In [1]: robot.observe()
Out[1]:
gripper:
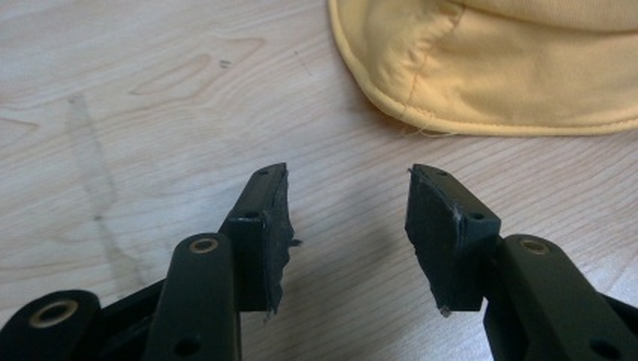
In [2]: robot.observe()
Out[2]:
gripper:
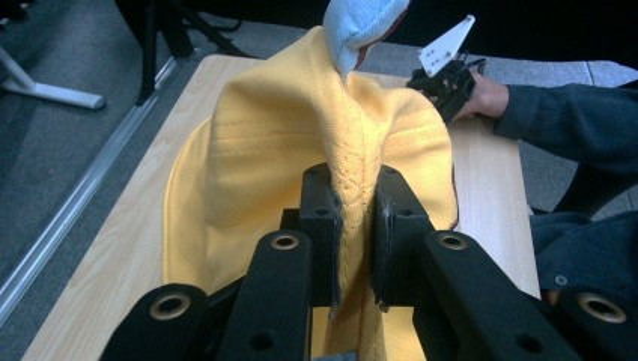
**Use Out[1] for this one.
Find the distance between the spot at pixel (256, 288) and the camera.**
75 millimetres

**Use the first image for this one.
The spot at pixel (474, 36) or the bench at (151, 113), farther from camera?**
the bench at (151, 113)

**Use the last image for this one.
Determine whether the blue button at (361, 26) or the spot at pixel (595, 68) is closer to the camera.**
the blue button at (361, 26)

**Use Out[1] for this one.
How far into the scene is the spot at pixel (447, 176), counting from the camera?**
89 millimetres

